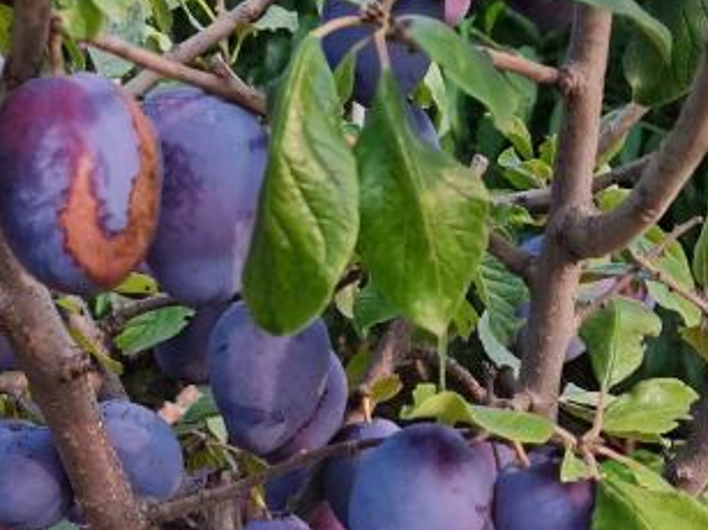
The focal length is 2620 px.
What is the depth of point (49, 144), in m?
0.608
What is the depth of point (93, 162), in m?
0.609
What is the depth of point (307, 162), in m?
0.595
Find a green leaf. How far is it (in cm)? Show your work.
Location: (303, 199)
Edge pixels: (287, 332), (317, 40)
Apparent size = sqrt((317 - 287)**2 + (332 - 40)**2) = 294 px
Actual size ~ 6.7 cm
Depth = focal length * actual size / apparent size = 2620 * 6.7 / 294 = 59.7 cm
